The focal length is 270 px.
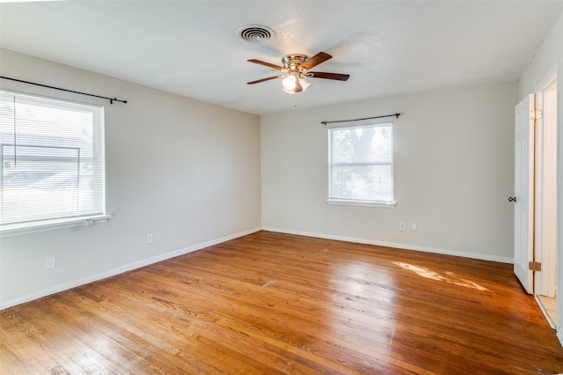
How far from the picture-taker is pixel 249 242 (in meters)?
4.91

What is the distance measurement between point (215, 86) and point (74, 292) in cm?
297

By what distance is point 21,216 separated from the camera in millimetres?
2701

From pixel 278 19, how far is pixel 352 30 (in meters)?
0.64

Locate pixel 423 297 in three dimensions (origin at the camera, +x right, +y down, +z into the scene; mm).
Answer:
(1411, 1088, 2689)

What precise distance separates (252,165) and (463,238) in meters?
3.88

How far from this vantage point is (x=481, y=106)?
378cm

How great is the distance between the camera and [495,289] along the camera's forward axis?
9.31 ft

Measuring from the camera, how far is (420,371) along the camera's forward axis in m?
1.69

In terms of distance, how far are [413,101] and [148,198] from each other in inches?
167

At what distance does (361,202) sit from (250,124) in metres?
2.70

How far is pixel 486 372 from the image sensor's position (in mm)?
1666

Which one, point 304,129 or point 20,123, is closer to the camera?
point 20,123

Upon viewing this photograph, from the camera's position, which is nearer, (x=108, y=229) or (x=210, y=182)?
(x=108, y=229)

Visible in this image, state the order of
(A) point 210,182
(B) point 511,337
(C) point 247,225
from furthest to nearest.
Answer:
(C) point 247,225
(A) point 210,182
(B) point 511,337

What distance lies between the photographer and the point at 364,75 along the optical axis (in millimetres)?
3354

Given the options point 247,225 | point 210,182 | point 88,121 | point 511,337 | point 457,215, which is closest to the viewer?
point 511,337

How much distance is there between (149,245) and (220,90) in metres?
2.43

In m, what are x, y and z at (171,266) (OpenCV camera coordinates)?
(-1.50, 1.08, 3.71)

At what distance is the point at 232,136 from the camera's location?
515 cm

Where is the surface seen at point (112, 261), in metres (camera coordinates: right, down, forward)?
(-2.12, 0.93, 3.39)

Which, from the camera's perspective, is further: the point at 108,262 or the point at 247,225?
the point at 247,225

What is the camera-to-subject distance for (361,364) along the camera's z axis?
5.76 ft
